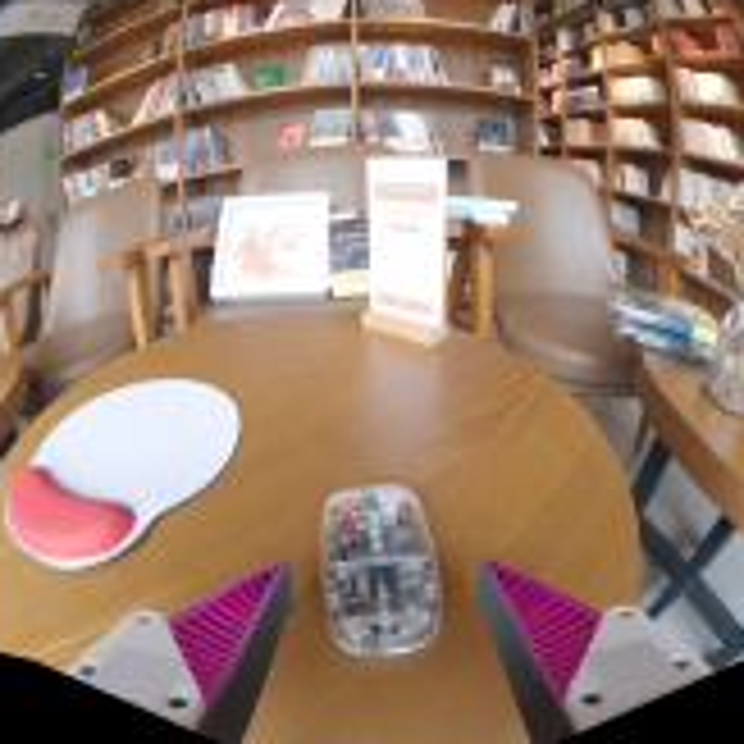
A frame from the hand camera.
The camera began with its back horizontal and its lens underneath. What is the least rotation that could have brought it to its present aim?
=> 61 deg
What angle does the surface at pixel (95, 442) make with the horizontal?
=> 1 deg
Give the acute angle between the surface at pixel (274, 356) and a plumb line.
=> 90 deg
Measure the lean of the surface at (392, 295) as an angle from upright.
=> 2 deg
